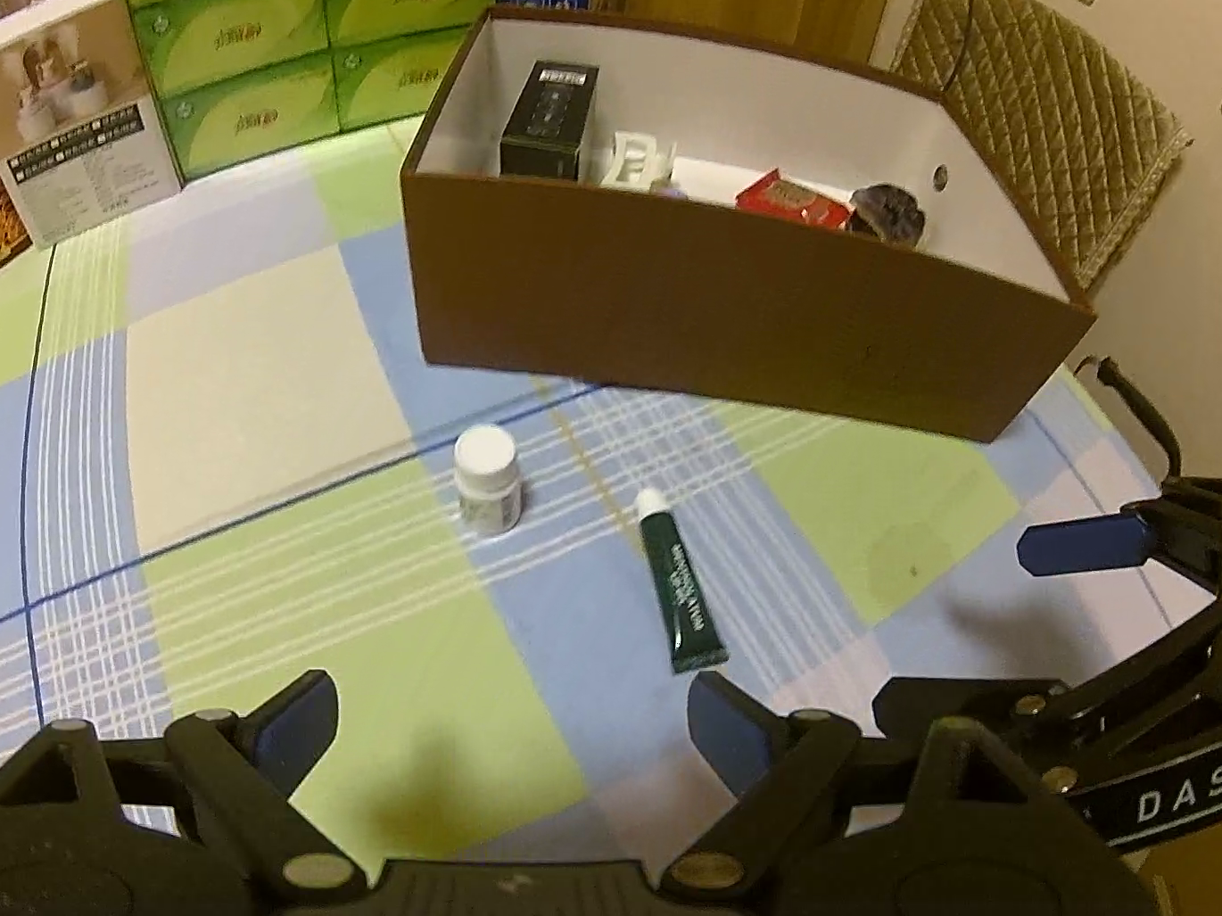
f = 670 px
[request] will need to grip the white bottle at <485, 453>, how wide is it
Tell me briefly.
[reply] About 2.6 cm, judging by the image.
[request] Estimate, in the real 3D scene, the distance from the black box at <545, 136> to the white bottle at <485, 453>. Tell me briefly.
[reply] approx 19.0 cm
[request] What depth does the camera see the brown box at <704, 296> at? Tell me briefly.
[reply] Roughly 27.0 cm from the viewpoint.
[request] From the camera, how far is the white bottle at <485, 453>? Tell me briefly.
[reply] Maybe 26.1 cm.
[request] At what distance from the camera does the black box at <545, 136> appear? Tell me briefly.
[reply] It's 31.6 cm away.
